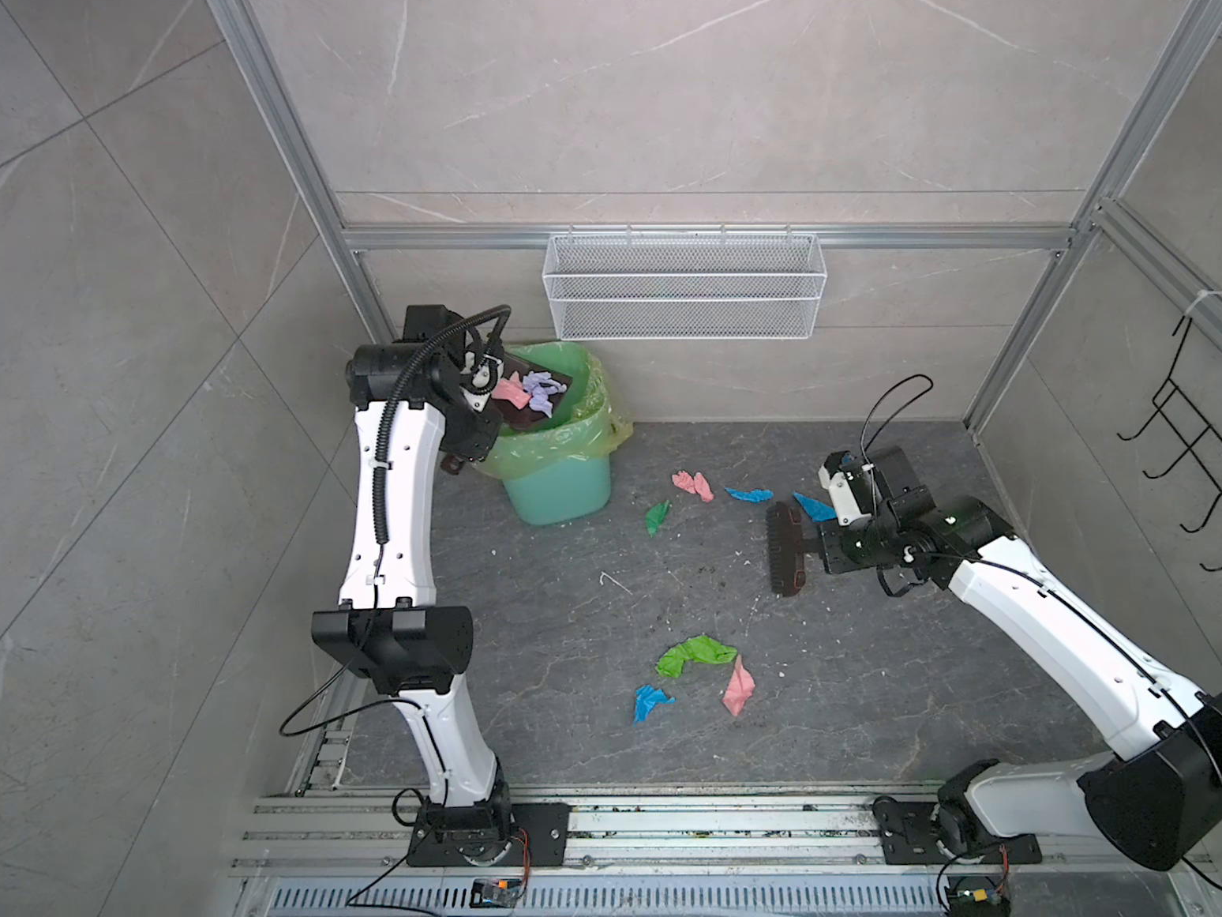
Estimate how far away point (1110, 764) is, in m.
0.50
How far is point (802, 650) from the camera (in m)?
0.92
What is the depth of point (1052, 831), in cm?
55.0
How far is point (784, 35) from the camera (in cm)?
73.1
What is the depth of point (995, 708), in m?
0.86
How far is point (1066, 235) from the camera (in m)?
0.94
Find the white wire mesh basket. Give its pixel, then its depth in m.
(592, 296), 0.955 m
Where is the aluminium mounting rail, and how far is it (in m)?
(632, 853), 0.743 m
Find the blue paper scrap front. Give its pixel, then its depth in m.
(647, 697), 0.852 m
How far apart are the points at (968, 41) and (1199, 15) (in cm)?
27.1
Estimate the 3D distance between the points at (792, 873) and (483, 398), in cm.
70.9
